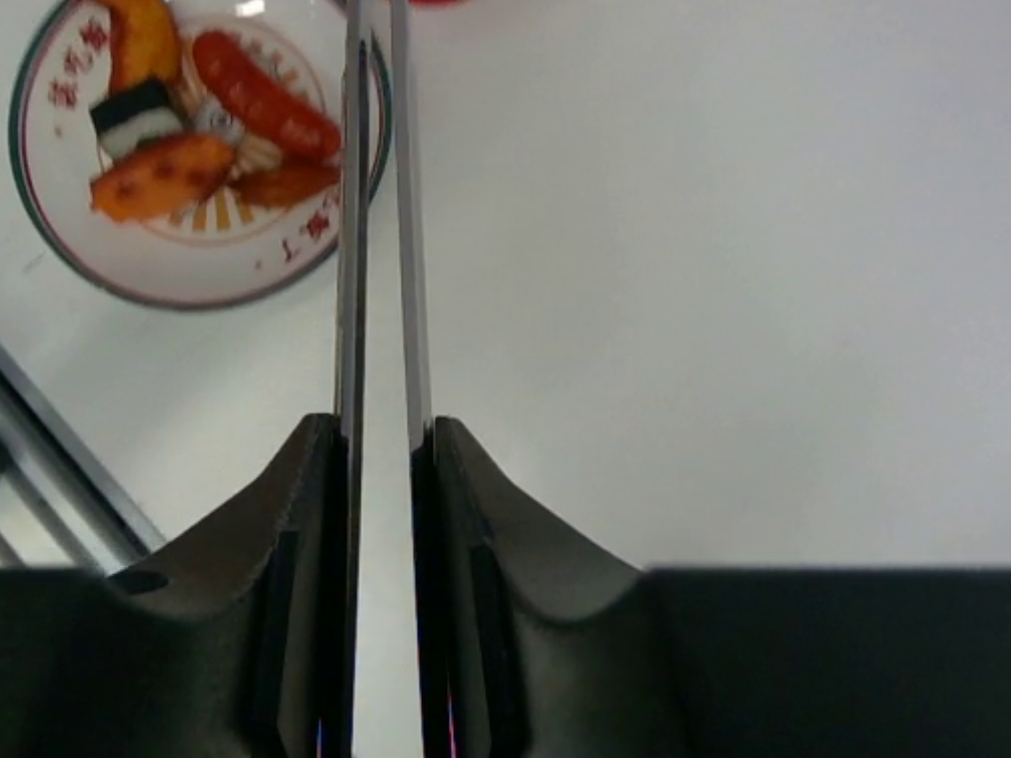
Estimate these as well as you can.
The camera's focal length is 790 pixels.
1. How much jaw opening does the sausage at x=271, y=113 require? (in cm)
2.5 cm
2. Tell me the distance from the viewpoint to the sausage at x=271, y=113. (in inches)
15.5 in
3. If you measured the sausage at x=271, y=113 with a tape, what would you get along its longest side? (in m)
0.092 m
